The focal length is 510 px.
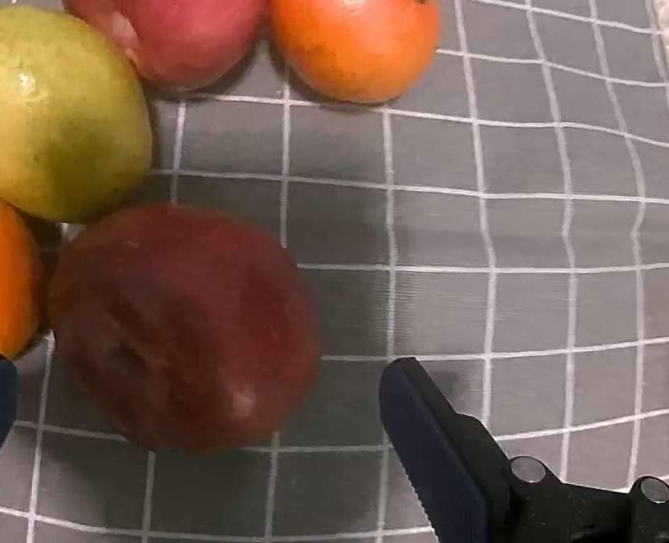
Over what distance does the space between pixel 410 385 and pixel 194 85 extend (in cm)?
11.8

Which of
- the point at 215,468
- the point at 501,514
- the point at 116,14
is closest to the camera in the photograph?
the point at 501,514

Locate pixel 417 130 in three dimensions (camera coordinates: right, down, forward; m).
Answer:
(0.035, -0.056, 0.200)

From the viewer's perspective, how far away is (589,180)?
20.4 centimetres

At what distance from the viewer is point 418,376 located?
10.9 cm

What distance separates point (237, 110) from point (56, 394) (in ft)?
0.41

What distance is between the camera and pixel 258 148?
0.18 metres

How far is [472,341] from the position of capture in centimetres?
18.8

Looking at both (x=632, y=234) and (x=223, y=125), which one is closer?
(x=223, y=125)

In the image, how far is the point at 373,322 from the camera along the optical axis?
0.598 ft

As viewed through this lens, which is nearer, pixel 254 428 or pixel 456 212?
pixel 254 428

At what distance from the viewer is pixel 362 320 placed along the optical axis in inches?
7.15

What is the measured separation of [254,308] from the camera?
0.12 metres

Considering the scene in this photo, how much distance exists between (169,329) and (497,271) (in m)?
0.13

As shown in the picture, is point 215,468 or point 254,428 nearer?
point 254,428

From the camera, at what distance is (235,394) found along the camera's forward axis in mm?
114

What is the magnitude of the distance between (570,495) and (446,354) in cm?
10.8

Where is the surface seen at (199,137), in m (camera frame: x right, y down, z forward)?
(-0.050, -0.050, 0.180)

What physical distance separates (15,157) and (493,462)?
13.7cm

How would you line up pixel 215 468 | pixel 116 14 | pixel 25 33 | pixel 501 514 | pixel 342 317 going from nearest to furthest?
1. pixel 501 514
2. pixel 25 33
3. pixel 116 14
4. pixel 215 468
5. pixel 342 317

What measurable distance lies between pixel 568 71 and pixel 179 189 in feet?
0.62

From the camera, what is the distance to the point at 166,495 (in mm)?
150

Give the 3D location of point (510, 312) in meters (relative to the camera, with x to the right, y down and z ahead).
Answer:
(0.071, 0.017, 0.193)
